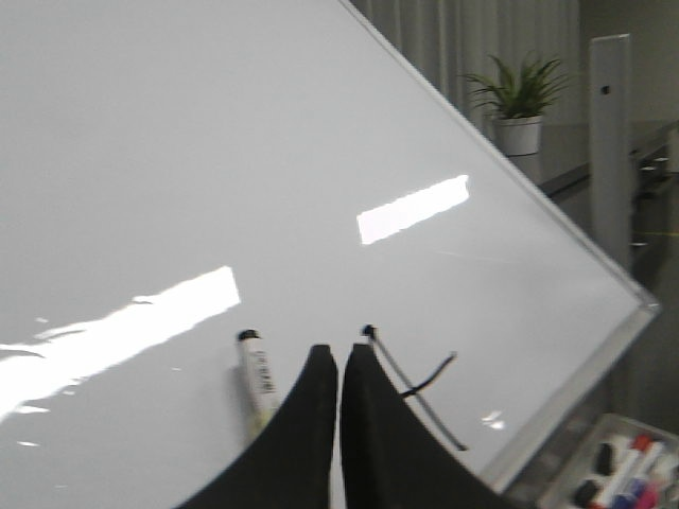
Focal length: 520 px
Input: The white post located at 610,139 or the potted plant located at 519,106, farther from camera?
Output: the potted plant
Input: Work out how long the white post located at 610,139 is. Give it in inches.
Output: 9.7 inches
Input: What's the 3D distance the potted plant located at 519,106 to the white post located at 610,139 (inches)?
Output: 54.6 inches
